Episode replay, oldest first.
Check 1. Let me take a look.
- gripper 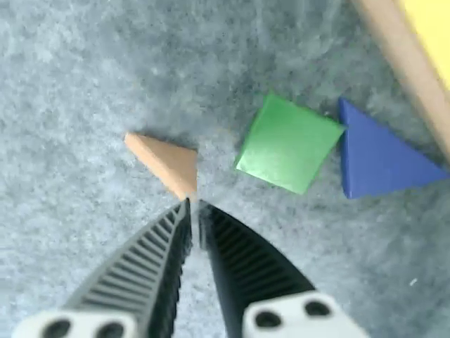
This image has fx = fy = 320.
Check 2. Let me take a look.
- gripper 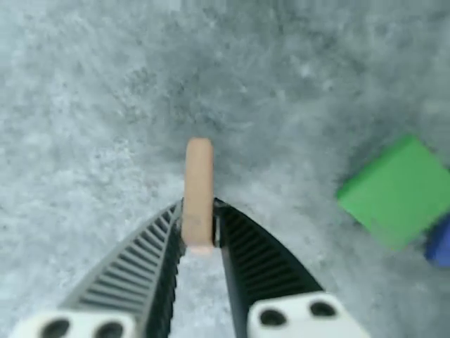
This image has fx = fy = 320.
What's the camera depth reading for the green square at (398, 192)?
0.132 metres.

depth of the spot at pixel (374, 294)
0.170 metres.

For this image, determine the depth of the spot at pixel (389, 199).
0.133 metres.

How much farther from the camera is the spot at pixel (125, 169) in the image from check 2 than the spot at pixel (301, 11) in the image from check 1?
0.020 metres.

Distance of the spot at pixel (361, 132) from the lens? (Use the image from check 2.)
0.139 metres.

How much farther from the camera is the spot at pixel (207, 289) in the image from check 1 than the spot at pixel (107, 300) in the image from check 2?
0.109 metres.

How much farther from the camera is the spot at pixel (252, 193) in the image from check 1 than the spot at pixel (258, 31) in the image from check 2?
0.038 metres.

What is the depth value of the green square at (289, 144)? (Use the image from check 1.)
0.142 metres.

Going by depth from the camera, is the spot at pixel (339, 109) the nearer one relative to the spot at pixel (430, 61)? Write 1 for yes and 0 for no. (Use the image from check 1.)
0

